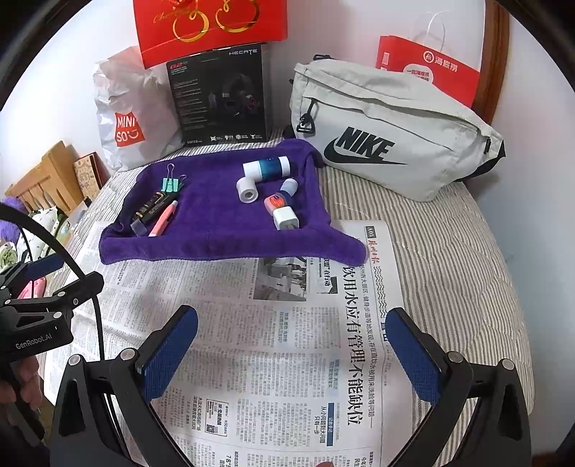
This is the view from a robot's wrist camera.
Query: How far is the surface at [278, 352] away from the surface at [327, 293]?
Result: 9 cm
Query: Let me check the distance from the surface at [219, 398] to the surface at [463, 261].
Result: 37 cm
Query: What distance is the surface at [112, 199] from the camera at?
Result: 38 cm
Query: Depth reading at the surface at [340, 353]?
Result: 20 cm
